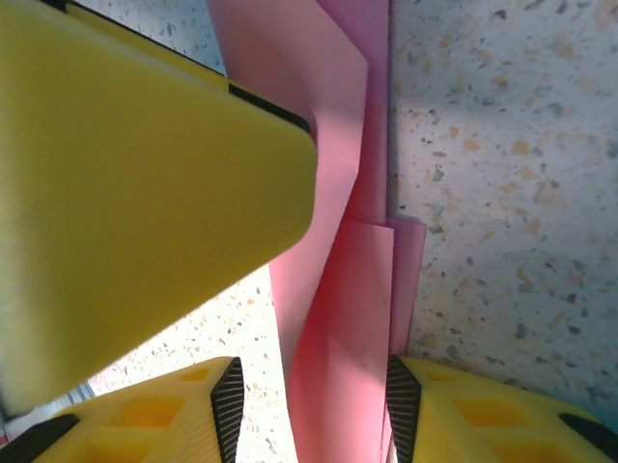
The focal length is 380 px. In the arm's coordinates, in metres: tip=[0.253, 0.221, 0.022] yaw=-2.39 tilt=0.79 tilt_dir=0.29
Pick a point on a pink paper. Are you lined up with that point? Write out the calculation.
Pink paper: at (338, 375)
Going straight down, the gripper lands at: (349, 356)
Gap right in the image ≈ -0.004 m
Gap up in the image ≈ -0.007 m
Image right, in the arm's axes = (cos(yaw), sin(yaw)) = (cos(-2.39), sin(-2.39)) = (-0.731, -0.683)
Image up, in the arm's axes = (-sin(yaw), cos(yaw)) = (0.683, -0.731)
Move = gap right * image right + gap up * image up = -0.004 * (-0.731, -0.683) + (-0.007) * (0.683, -0.731) = (-0.002, 0.008) m
New position = tip + move = (0.253, 0.221) + (-0.002, 0.008) = (0.251, 0.229) m
Distance to move = sqrt((-0.002)^2 + 0.008^2) = 0.008 m
Lined up (within 0.02 m)? 0.008 < 0.02, so yes
